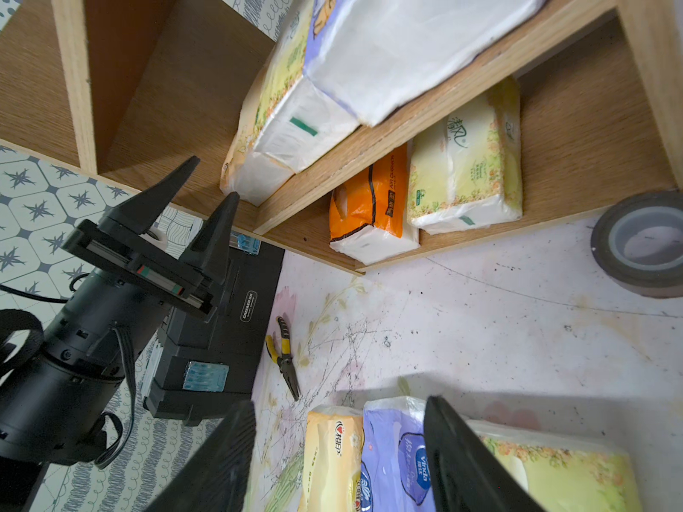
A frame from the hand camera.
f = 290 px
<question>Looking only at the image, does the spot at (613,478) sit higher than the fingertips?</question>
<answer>nope</answer>
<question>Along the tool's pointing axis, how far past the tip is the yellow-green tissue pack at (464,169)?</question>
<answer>18.5 centimeters</answer>
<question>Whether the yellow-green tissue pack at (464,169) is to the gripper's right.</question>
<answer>yep</answer>
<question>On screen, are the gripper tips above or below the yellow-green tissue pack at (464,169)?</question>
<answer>below</answer>
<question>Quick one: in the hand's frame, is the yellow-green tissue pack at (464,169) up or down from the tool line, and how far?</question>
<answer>3.6 centimeters up</answer>
